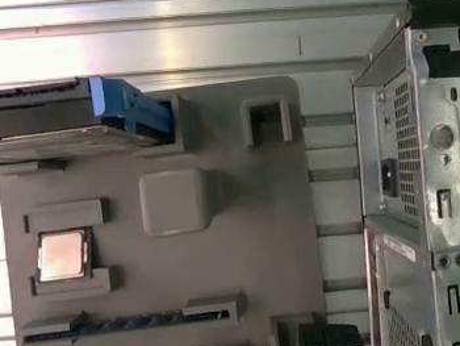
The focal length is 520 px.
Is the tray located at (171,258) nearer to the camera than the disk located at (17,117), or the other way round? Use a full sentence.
Out of the disk located at (17,117) and the tray located at (171,258), closest to the camera is the disk.
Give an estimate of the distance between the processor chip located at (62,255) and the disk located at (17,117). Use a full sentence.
Measured point to point, the processor chip located at (62,255) and the disk located at (17,117) are 16.5 cm apart.
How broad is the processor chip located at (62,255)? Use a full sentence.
The processor chip located at (62,255) is approximately 3.4 cm in width.
